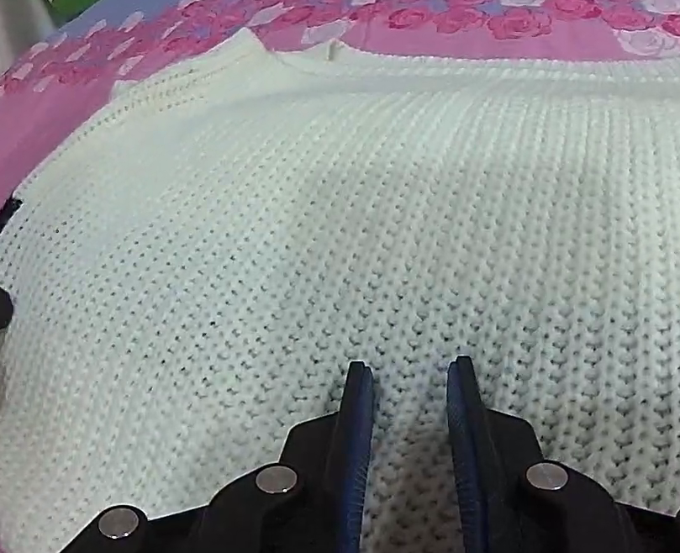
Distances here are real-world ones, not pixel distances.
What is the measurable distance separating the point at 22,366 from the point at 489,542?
0.169 metres

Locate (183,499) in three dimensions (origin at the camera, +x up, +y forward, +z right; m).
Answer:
(-0.057, 0.121, -0.041)

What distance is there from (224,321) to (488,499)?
9.5 cm

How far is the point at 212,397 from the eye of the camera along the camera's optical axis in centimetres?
13.5

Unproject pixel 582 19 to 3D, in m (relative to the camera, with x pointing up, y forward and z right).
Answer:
(0.142, 0.237, 0.130)

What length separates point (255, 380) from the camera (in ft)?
0.439

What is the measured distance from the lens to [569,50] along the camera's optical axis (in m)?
0.224

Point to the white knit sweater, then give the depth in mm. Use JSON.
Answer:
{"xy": [534, 226], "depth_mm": 131}

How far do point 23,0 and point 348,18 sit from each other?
734 mm

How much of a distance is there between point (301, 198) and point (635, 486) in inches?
4.92

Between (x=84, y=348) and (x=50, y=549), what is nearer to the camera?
(x=50, y=549)

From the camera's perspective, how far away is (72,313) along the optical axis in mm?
166

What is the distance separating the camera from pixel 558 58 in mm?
223

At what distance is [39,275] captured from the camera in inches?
7.25

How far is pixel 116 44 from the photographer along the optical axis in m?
0.484

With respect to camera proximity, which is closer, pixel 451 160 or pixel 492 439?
pixel 492 439

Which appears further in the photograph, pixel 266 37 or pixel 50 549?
pixel 266 37

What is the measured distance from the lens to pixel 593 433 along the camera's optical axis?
0.315ft
